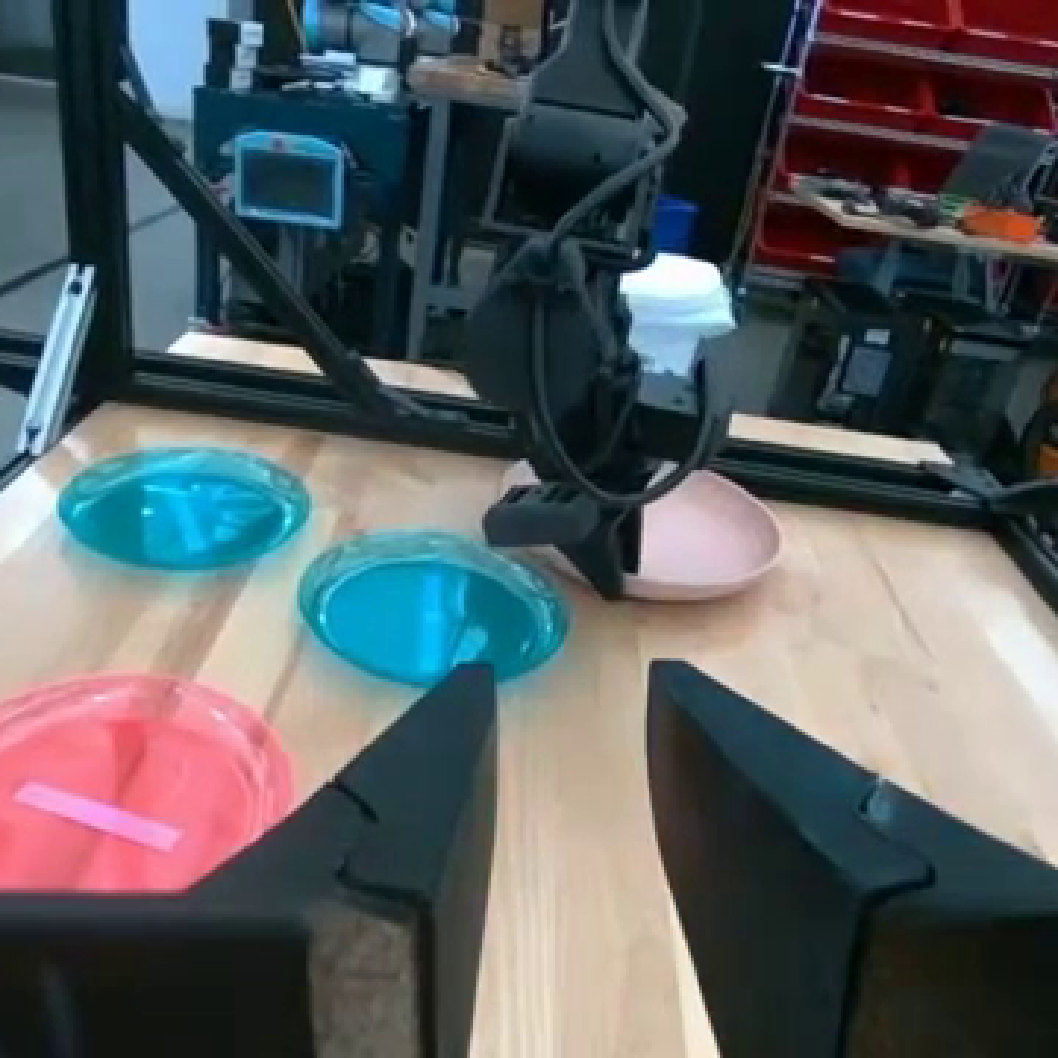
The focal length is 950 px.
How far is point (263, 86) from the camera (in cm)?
258.5
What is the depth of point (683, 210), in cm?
344.4
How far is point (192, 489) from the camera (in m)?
0.63
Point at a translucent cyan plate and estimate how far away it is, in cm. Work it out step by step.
Position in the image: (171, 509)
Endpoints: (60, 508), (307, 508)
Size in the image = 307 - 60 = 247 px
True size: about 15.1 cm
Distance = focal length * true size / size in the image = 950 * 15.1 / 247 = 58.1 cm
